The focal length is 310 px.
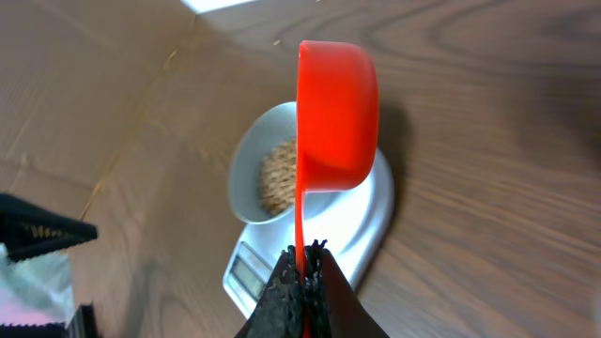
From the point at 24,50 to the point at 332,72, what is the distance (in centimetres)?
94.7

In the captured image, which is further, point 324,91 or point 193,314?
point 193,314

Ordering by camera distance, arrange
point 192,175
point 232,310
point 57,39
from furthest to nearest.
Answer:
point 57,39
point 192,175
point 232,310

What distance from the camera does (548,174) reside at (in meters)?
0.210

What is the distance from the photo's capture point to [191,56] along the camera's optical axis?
811 mm

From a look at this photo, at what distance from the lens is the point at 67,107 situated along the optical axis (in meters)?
0.802

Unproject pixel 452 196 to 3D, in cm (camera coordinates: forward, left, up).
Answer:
(24.6, -12.5, -2.4)

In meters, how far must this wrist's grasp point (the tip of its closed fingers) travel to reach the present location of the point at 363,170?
0.041

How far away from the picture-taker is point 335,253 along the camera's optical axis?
0.841 feet

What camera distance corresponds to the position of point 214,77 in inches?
25.72

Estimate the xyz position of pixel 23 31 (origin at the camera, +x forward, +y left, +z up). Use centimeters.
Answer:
(71.5, 64.9, 32.1)

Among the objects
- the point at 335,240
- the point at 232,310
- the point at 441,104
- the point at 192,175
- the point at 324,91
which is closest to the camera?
the point at 324,91

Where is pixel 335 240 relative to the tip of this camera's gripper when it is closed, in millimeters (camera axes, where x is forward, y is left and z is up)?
(164, -32, -27)

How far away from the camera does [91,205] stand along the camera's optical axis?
89.2cm

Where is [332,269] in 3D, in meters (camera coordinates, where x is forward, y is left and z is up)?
(0.076, -0.009, -0.026)

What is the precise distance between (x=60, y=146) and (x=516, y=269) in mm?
1011

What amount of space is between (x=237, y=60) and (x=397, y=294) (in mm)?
526

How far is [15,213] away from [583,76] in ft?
1.481

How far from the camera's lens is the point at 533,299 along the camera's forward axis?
19.1 centimetres

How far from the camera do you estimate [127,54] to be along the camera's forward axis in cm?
84.9

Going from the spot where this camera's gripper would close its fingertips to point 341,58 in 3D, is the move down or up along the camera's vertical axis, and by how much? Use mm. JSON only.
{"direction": "up", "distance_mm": 72}

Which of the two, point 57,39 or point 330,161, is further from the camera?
point 57,39

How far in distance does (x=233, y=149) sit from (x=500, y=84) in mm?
365

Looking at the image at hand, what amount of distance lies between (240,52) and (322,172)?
1.912 feet

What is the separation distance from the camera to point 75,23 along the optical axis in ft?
2.509

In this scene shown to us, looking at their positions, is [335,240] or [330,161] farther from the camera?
[335,240]

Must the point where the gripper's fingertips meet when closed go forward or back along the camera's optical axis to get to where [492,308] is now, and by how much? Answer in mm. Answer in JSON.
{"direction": "forward", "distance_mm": 107}
